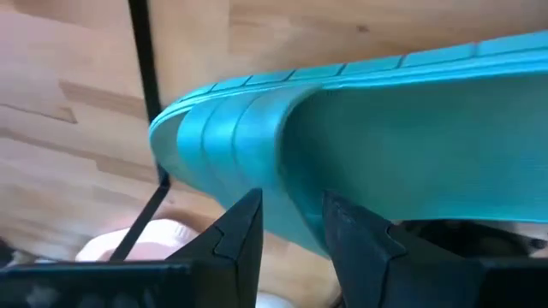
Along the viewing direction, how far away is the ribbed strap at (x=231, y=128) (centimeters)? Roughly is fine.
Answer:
13 cm
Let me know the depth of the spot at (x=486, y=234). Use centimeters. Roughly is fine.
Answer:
17 cm
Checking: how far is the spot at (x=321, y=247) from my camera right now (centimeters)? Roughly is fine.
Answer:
14 cm
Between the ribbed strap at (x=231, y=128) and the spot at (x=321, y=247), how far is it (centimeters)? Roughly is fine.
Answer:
7 cm
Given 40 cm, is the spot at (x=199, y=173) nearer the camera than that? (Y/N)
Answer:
Y
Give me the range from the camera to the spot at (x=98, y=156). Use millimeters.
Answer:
257 mm
